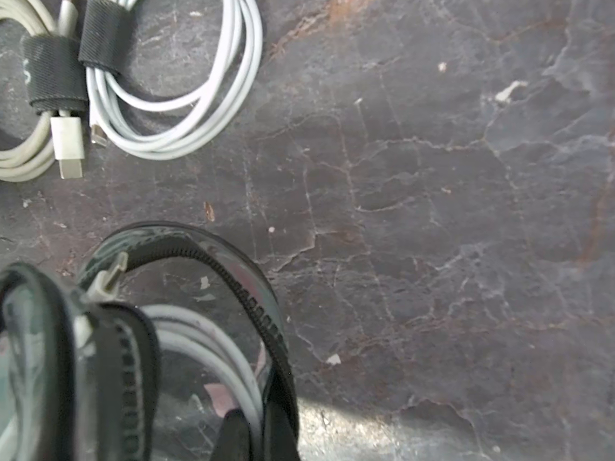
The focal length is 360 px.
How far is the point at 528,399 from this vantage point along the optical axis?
0.404 feet

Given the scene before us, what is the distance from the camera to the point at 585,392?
121 mm

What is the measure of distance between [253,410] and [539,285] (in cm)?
9.2

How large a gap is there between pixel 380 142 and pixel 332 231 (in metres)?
0.031

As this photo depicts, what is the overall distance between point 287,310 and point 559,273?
82 millimetres

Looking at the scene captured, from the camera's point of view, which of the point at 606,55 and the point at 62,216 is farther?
the point at 62,216

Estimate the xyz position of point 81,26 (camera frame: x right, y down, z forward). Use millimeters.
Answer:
(-89, -75, 130)

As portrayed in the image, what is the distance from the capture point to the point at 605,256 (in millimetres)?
119

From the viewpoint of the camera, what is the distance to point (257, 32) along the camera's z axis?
0.121 metres

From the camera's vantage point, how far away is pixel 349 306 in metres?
0.128

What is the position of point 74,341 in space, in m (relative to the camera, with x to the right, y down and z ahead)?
(-0.043, 0.019, 0.060)

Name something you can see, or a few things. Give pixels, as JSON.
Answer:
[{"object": "black-rimmed pouch", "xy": [33, 394]}]

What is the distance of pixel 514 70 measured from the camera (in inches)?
4.68

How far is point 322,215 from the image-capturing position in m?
0.127

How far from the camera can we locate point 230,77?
0.417 ft

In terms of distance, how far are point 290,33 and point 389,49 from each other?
0.033 metres
